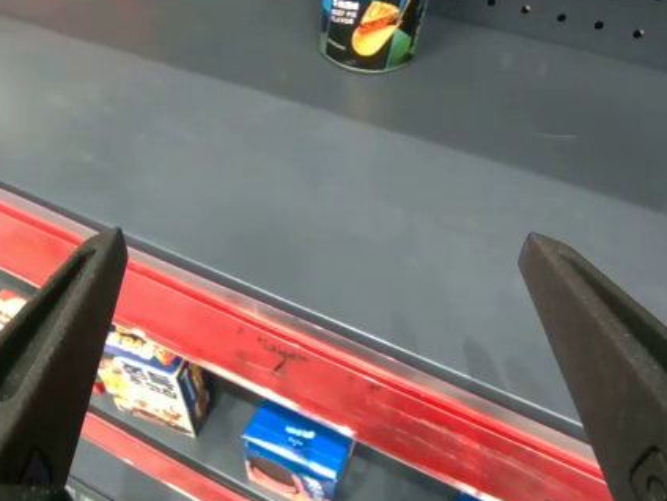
From where the camera is, is the spot at pixel [131, 372] the more distant one compared to the grey shelf at pixel [420, 216]? Answer: Yes.
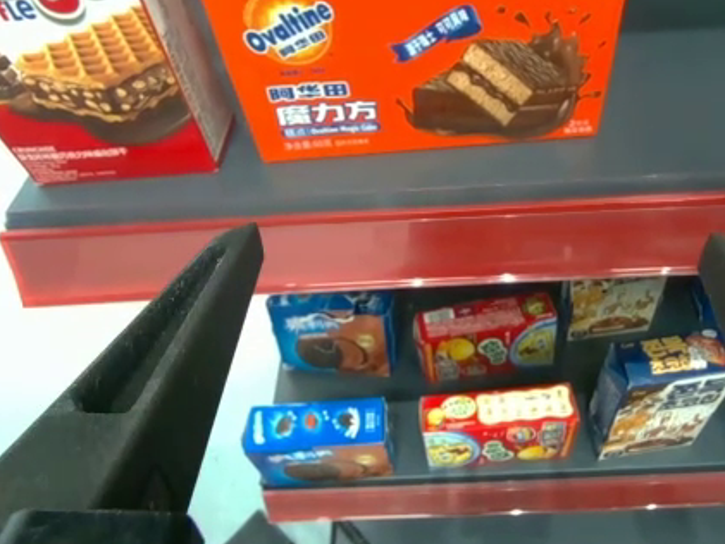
From where the camera is, is the spot at pixel [546, 362] the more distant one compared to the red waffle box at pixel [74, 59]? Answer: Yes.
